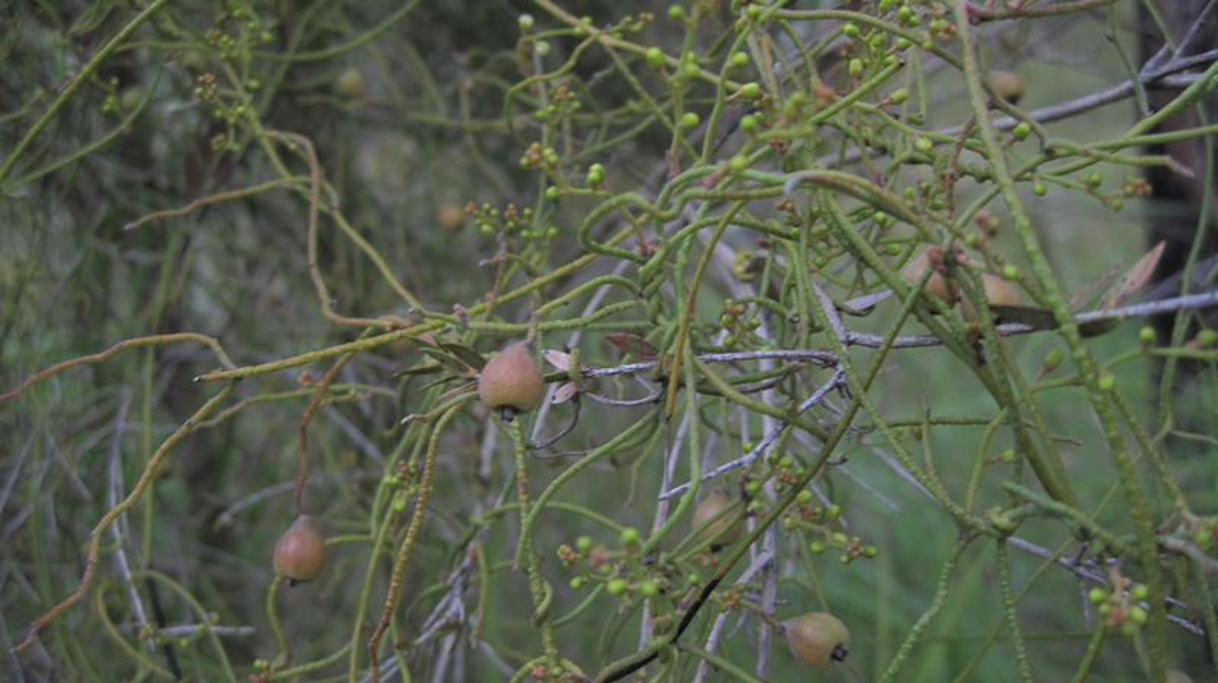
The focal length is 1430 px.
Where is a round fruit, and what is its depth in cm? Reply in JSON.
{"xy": [512, 382], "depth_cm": 18.0}
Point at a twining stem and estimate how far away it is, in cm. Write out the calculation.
Location: (119, 510)
Edge pixels: (22, 650), (232, 382)
Size in pixels = sqrt((232 - 22)**2 + (650 - 382)**2) = 340 px
Physical size ~ 4.7 cm
Distance from the camera = focal length * physical size / size in pixels = 1430 * 4.7 / 340 = 19.8 cm
